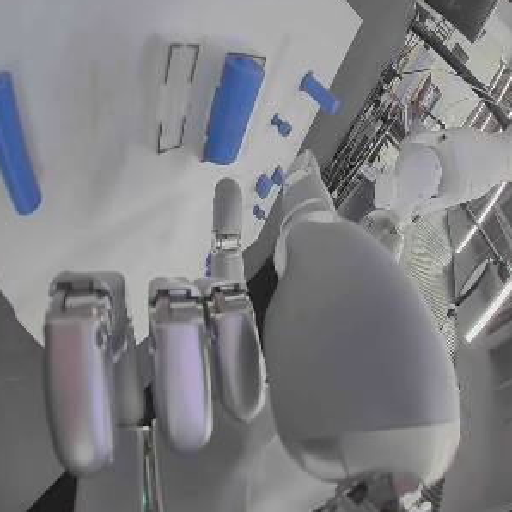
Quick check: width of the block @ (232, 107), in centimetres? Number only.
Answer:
2.4
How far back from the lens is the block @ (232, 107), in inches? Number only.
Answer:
5.2
